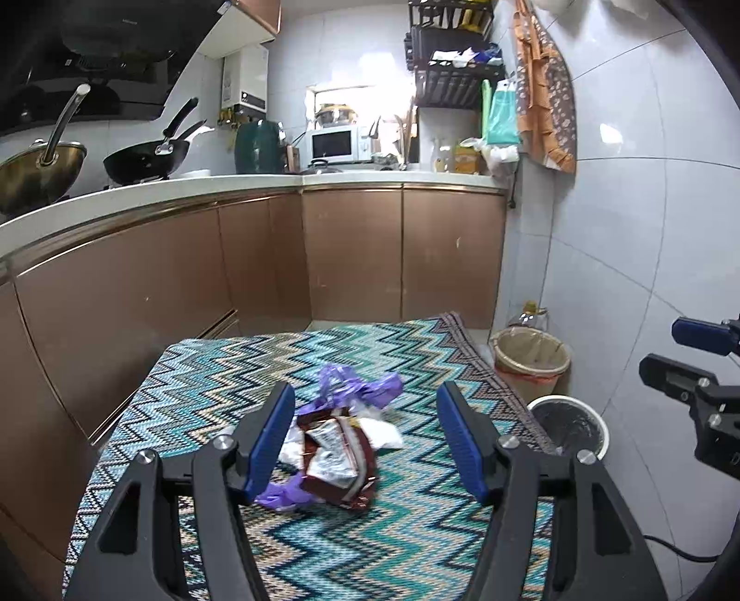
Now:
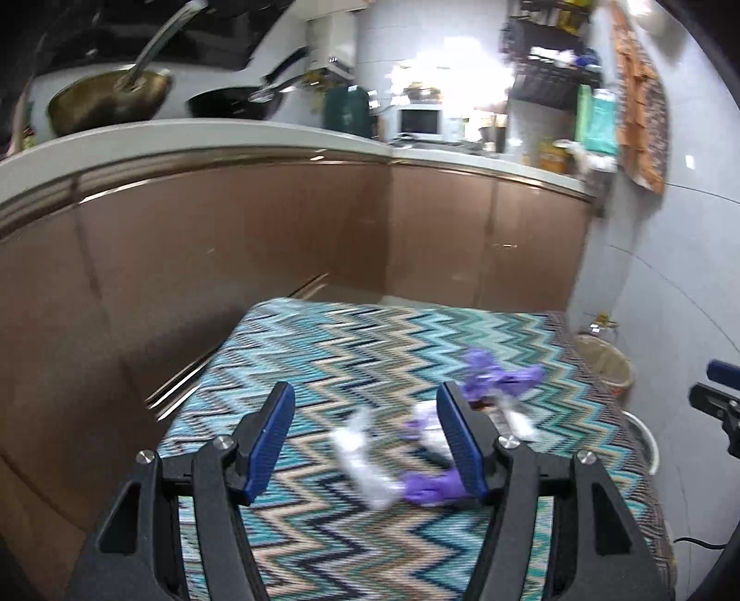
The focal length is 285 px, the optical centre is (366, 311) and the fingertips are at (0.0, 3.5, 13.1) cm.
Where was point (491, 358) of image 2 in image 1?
[353, 371]
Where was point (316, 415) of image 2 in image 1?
[201, 437]
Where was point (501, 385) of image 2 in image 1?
[357, 397]
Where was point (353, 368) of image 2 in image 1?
[235, 394]
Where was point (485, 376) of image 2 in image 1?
[341, 389]
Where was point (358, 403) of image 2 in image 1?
[234, 424]
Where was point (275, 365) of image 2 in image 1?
[174, 399]
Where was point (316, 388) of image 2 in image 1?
[203, 414]
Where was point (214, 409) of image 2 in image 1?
[130, 438]
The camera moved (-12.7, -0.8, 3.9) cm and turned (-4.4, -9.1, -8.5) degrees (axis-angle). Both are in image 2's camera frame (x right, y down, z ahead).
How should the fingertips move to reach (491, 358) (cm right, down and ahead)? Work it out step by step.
In image 1: (353, 371)
Lens distortion: too large to triangulate
Depth ≈ 32.3 cm
Right of the camera ≈ 15.5 cm
Down from the camera ≈ 5.8 cm
Offset = (right, down, depth) − fingertips = (15.5, 5.8, 32.3) − (0.0, 3.5, 13.1) = (15.5, 2.3, 19.2) cm
Between the fingers? no
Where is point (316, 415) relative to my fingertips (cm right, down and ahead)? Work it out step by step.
In image 1: (201, 437)
Lens distortion: too large to triangulate
Depth ≈ 29.7 cm
Right of the camera ≈ -5.5 cm
Down from the camera ≈ 11.6 cm
Offset = (right, down, depth) − fingertips = (-5.5, 11.6, 29.7) − (0.0, 3.5, 13.1) = (-5.5, 8.1, 16.6) cm
Between the fingers? no
